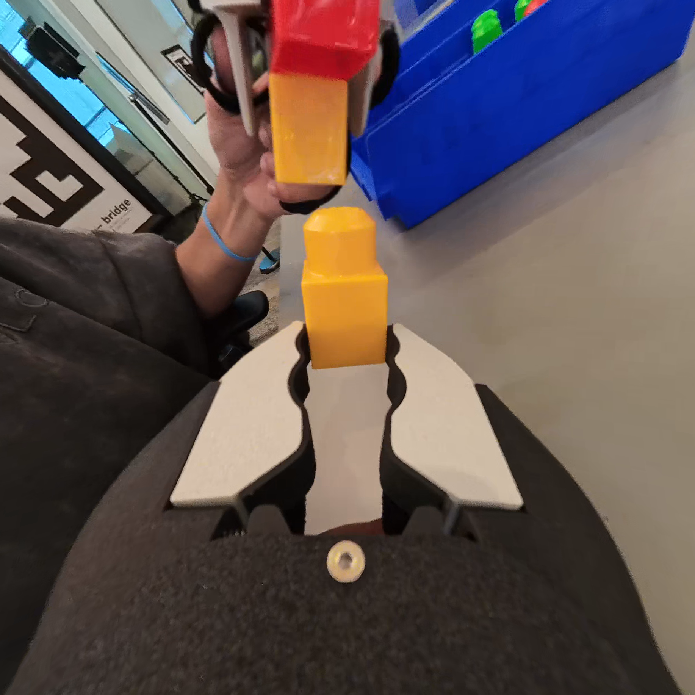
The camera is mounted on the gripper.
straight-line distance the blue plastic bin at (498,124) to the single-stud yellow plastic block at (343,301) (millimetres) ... 271
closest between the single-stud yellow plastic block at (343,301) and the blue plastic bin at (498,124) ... single-stud yellow plastic block
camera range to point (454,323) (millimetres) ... 232
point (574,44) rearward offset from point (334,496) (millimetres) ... 36
